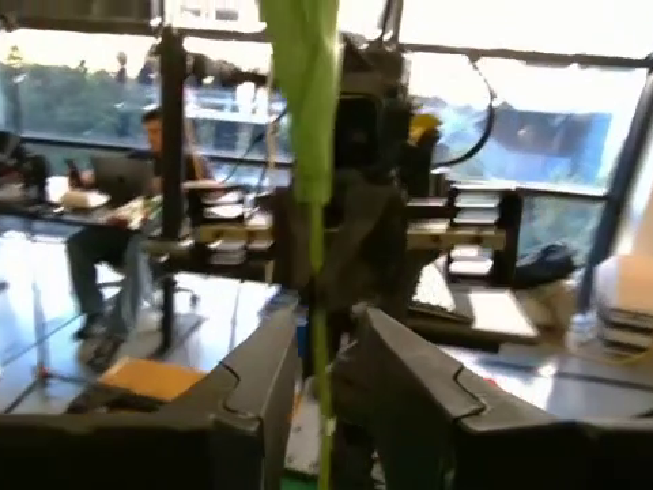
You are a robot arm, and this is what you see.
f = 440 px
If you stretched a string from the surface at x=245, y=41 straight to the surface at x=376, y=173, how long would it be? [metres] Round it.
That's roughly 2.9 meters.
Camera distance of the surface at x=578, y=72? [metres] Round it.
Roughly 2.9 meters from the viewpoint.
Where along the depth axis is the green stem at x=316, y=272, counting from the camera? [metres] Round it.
About 0.2 meters from the camera.
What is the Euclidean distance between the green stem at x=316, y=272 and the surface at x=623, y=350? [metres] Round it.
Around 3.1 meters, point to point.
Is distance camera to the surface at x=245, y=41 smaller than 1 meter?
No
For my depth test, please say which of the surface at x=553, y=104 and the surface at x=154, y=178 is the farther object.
The surface at x=553, y=104 sits farther back.
